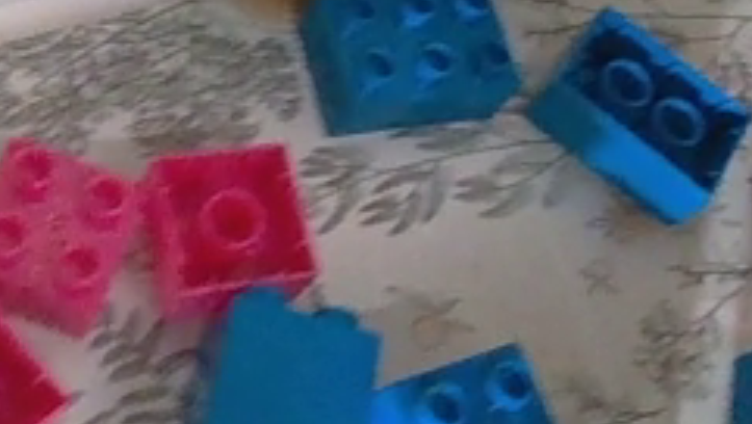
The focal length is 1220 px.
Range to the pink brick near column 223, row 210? 26.4 cm
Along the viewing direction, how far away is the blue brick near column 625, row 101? 30.4 cm
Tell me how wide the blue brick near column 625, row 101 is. 4.8 cm
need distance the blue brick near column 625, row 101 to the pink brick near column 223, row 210 11.0 cm
